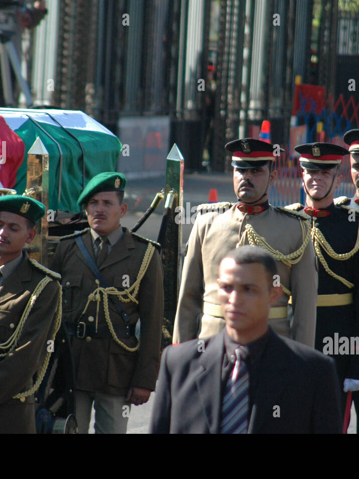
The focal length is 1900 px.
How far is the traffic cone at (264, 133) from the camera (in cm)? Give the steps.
Edge pixels: (265, 119), (265, 141)
Real size ~ 24.6 cm
Size in the image = 141 - 119 = 22 px
Depth = focal length * real size / size in the image = 1900 * 24.6 / 22 = 2124.5 cm
